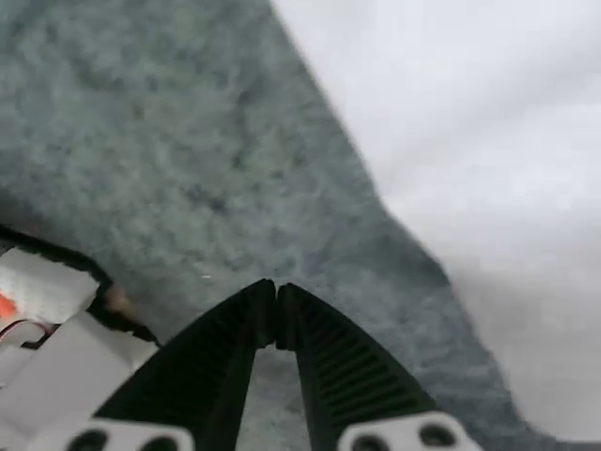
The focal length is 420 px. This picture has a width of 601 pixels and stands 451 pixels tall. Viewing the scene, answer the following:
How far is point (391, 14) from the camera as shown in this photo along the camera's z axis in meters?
0.10

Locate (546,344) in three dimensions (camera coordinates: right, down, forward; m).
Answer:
(0.077, 0.039, 0.139)

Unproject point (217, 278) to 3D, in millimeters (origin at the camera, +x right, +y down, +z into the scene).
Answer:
(-40, 23, 182)

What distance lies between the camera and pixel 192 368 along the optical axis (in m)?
0.09

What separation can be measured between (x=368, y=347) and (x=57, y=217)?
0.537ft

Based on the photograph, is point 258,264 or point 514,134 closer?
point 514,134

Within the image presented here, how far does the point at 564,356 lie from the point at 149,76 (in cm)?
15.9

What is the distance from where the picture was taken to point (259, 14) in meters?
0.11

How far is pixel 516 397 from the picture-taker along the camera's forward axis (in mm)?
161

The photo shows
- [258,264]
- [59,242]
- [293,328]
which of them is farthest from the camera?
[59,242]

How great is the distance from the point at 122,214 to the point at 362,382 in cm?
12.9

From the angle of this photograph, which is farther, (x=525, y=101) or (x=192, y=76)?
(x=192, y=76)

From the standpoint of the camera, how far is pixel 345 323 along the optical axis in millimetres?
112

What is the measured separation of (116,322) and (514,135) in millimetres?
226

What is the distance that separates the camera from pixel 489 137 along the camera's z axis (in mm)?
104

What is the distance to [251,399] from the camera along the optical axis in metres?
0.25

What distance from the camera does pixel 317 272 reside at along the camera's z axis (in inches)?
6.21

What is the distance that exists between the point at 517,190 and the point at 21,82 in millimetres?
165

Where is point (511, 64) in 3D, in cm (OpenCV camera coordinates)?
(4.4, -3.5, 9.2)

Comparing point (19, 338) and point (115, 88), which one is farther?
point (19, 338)

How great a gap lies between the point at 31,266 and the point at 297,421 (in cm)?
16.4

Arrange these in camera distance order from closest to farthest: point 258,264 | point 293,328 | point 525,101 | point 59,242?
1. point 525,101
2. point 293,328
3. point 258,264
4. point 59,242

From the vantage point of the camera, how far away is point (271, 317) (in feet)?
0.41
